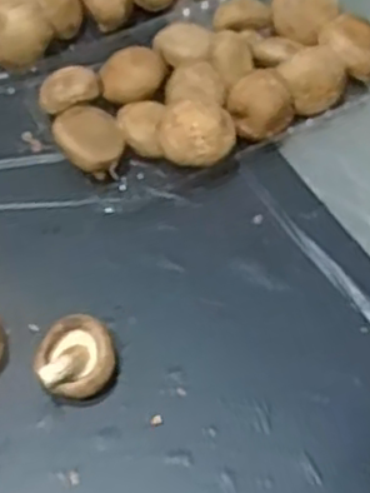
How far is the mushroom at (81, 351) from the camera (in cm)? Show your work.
Edge pixels: (76, 313), (76, 400)
Actual size ~ 4.6 cm
Size in the image = 400 - 313 = 87 px
Focal length ~ 850 px
Depth = focal length * actual size / size in the image = 850 * 4.6 / 87 = 44.9 cm
